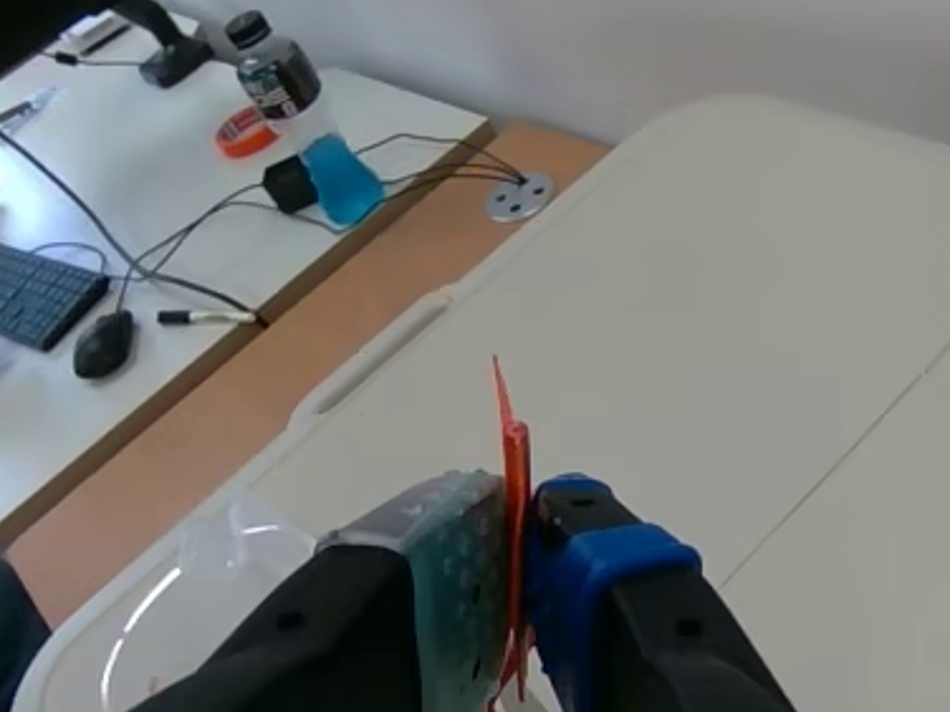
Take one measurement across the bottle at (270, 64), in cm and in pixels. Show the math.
Physical size ≈ 6.3 cm
Opposite edges: (243, 83), (298, 46)
Size in the image = √((298 − 243)² + (83 − 46)²) = 66 px
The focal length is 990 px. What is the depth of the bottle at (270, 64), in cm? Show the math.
Distance = focal length × physical size / size in the image = 990 × 6.3 / 66 = 94.5 cm
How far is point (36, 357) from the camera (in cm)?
111.0
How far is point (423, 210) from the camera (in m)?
1.056
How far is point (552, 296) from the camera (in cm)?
54.7
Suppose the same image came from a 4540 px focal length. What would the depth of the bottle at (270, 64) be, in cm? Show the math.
Distance = focal length × physical size / size in the image = 4540 × 6.3 / 66 = 433.4 cm
